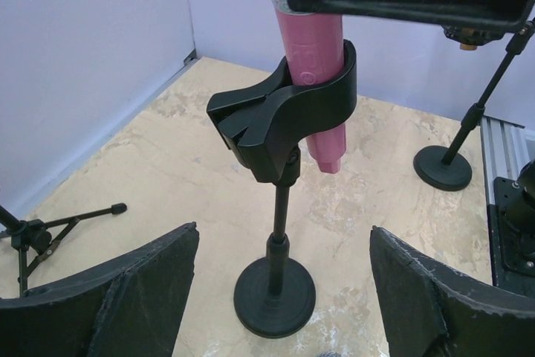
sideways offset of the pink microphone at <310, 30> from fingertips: Right: 13 millimeters
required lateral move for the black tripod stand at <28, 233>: Left
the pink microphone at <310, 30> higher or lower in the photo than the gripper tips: Higher
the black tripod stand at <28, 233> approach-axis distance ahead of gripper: 138 millimeters
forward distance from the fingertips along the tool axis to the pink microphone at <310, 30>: 67 millimeters
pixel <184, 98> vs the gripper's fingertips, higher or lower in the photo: Higher
